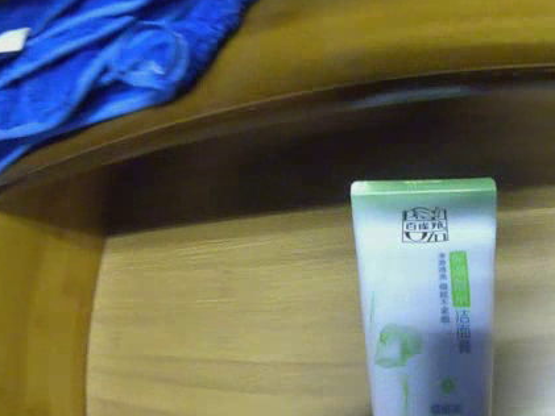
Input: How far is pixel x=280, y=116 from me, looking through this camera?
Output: around 13.9 cm
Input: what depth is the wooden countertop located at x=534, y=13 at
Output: around 11.5 cm
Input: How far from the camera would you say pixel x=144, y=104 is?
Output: around 16.5 cm
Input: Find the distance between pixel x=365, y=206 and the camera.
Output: around 10.2 cm
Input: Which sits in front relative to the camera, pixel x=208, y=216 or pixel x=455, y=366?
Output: pixel x=455, y=366
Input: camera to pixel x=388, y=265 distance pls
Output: around 10.1 cm
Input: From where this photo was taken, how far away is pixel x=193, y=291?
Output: around 26.8 cm
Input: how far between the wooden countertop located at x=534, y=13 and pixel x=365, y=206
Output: around 10.0 cm
